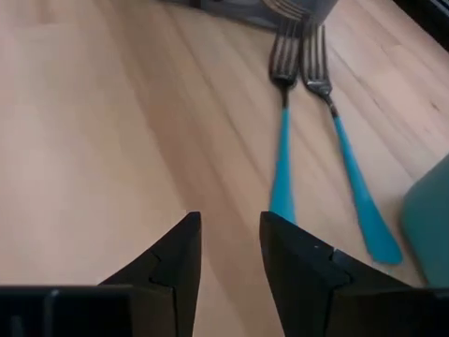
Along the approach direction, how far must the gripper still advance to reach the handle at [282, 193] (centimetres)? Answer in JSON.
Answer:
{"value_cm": 6.2}
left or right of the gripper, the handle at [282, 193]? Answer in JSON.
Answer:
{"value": "right"}
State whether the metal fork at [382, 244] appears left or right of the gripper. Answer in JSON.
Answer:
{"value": "right"}
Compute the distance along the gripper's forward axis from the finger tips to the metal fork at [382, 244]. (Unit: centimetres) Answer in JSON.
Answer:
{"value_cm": 4.5}
